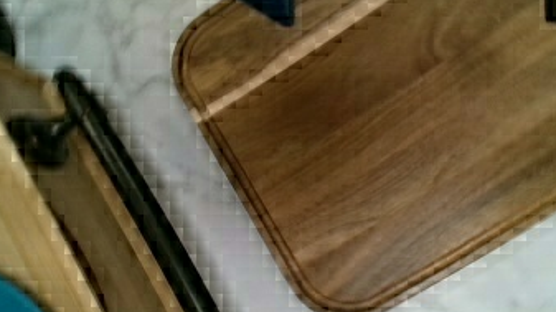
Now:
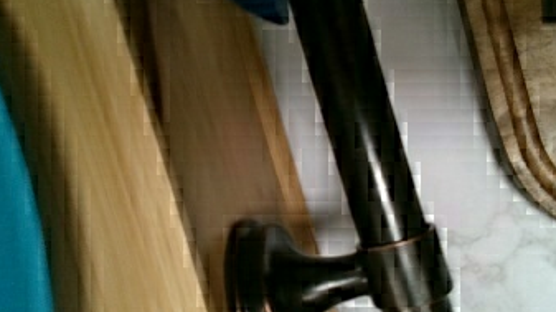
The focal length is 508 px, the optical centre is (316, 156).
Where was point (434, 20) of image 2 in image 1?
[248, 234]
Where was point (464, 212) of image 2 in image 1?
out of view
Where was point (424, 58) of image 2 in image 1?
[249, 254]
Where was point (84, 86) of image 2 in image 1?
out of view
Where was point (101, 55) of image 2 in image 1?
out of view
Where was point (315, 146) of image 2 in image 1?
out of view
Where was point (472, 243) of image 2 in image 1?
out of view
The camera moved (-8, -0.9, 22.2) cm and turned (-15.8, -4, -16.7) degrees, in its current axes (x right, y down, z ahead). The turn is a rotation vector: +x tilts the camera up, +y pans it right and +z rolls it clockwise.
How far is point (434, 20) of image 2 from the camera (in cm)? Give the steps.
Same point in image 1: (248, 234)
Lens distortion: small
Without the rotation = (248, 234) rotated by (15.8, 4, 16.7) degrees = (284, 77)
Disparity in x = 284 − 434 = -150 px
Pixels from centre = 284 − 316 = -32 px
Depth = (focal length × move right − pixels from centre × move ahead) ÷ disparity = (508 × (-8) − (-32) × 22.2) ÷ (-150) = (-4064 − (-710.4)) ÷ (-150) = -3353.6 ÷ (-150) = 22.4 cm
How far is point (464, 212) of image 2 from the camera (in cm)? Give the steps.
Same point in image 1: out of view, so can't triangulate
Depth ≈ 23.0 cm
